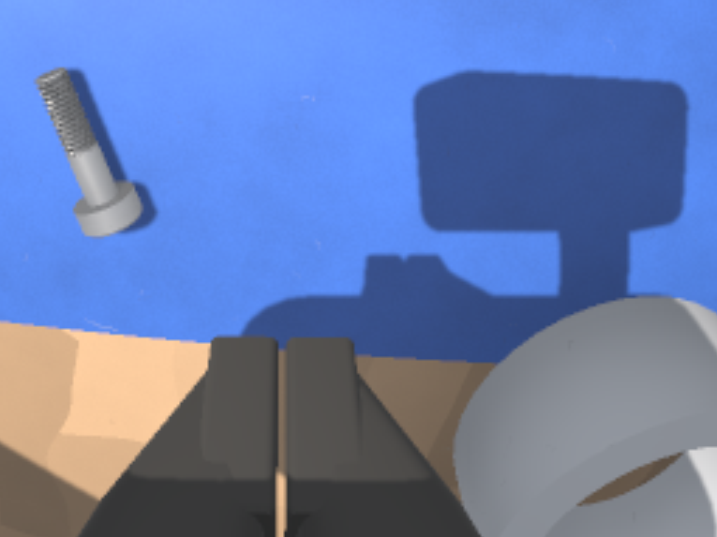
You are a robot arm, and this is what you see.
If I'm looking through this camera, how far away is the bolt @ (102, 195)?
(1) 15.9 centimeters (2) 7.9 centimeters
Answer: 1
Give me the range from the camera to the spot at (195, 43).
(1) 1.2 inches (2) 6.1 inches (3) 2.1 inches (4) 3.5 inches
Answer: 2
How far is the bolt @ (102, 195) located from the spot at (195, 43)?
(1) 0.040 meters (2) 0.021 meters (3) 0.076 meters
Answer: 1
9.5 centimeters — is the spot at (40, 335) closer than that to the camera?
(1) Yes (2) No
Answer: 2
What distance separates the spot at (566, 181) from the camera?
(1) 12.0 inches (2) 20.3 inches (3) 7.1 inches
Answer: 3
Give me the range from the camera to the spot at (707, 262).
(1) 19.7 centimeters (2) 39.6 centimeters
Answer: 1
